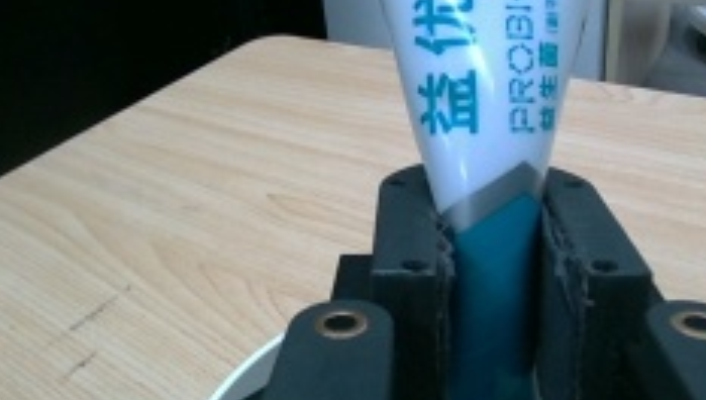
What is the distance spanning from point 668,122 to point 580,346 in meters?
0.313

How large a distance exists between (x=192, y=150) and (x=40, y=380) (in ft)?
0.536

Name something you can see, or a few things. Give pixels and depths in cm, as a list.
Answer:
- upright toothpaste tube (492, 10): 7.9 cm

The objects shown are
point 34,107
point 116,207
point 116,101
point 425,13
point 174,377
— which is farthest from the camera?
point 116,101

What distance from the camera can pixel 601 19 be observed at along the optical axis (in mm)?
1312

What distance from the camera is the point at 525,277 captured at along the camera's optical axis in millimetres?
88

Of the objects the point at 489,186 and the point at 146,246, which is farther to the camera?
the point at 146,246

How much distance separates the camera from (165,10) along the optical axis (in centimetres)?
138.9

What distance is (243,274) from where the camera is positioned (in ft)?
0.954

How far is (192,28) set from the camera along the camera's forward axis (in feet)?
4.709

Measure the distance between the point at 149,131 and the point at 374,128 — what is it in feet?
0.457

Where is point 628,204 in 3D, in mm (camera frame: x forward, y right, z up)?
(290, 127, -2)

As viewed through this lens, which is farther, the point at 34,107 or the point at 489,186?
the point at 34,107

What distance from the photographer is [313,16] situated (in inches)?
56.03

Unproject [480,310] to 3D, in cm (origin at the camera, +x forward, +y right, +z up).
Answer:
(8.8, 1.7, -1.5)

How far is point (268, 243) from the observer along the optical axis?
1.003ft

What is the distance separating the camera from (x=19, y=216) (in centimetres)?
35.4
